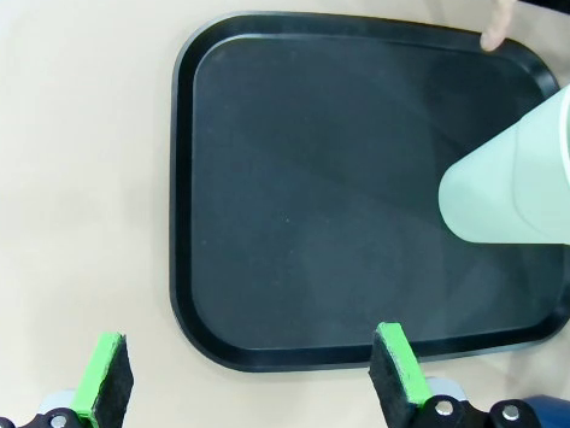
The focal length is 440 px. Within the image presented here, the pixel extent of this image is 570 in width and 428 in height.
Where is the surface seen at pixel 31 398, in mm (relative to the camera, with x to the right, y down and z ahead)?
(-194, 144, 277)

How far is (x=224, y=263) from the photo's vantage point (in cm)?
30.4

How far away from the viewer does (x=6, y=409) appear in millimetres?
273

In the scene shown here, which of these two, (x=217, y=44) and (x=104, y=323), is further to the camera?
(x=217, y=44)

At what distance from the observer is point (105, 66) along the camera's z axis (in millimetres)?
313

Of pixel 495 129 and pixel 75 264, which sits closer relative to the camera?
pixel 75 264

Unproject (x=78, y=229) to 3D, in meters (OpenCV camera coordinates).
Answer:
(-0.151, 0.011, 0.297)

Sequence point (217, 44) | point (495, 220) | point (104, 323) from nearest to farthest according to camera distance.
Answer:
point (495, 220)
point (104, 323)
point (217, 44)

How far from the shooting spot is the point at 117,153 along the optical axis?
30.7 cm

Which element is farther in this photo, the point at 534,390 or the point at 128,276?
the point at 534,390

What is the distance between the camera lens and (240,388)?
0.980ft

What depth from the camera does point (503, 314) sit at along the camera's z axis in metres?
0.325

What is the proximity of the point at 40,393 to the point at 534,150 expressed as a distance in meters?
0.363

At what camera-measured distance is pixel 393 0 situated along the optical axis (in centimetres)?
34.9

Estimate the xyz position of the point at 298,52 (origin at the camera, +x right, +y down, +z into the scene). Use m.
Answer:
(0.012, -0.127, 0.329)

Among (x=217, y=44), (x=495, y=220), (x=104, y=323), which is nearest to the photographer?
(x=495, y=220)

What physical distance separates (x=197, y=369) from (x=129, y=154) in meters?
0.165

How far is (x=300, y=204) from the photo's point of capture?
31.5cm

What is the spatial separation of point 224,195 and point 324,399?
16.8 centimetres

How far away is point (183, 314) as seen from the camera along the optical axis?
0.286 metres

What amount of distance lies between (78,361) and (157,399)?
0.066 meters

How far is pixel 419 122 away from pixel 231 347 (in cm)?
22.5

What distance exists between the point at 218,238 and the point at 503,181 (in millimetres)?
191
